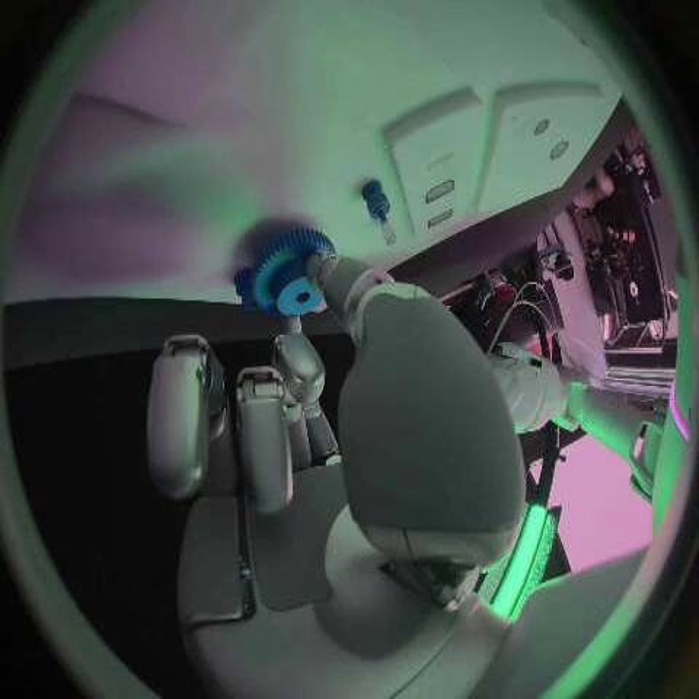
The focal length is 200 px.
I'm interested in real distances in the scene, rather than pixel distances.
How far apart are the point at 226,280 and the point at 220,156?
0.091 meters

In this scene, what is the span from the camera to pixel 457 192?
0.391ft

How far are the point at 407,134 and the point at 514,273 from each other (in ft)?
2.129

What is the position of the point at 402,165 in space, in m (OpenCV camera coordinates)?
(0.032, -0.080, 0.086)

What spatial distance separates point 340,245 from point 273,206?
0.073 metres

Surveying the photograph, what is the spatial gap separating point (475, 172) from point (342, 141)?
0.338ft

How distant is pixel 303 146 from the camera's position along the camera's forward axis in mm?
69

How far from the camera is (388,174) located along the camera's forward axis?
99 millimetres

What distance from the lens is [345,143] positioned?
0.074 meters

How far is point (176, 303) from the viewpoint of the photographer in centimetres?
13.2

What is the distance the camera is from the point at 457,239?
0.719 ft

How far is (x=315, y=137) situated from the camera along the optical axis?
0.067m

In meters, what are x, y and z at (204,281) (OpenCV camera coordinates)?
(-0.105, -0.041, 0.122)

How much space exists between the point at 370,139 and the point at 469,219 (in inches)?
6.20

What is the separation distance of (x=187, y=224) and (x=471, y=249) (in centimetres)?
35.4

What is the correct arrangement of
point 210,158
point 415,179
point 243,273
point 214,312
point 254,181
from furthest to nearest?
point 214,312 → point 243,273 → point 415,179 → point 254,181 → point 210,158

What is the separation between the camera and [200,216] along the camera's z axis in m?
0.075

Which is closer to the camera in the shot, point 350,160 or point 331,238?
point 350,160

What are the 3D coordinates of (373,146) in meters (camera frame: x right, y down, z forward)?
(0.015, -0.083, 0.079)

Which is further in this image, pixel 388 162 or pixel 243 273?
pixel 243 273

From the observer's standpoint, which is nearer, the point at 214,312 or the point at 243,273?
the point at 243,273

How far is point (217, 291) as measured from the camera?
14.2 centimetres

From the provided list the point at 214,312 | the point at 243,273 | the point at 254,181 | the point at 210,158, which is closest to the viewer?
the point at 210,158
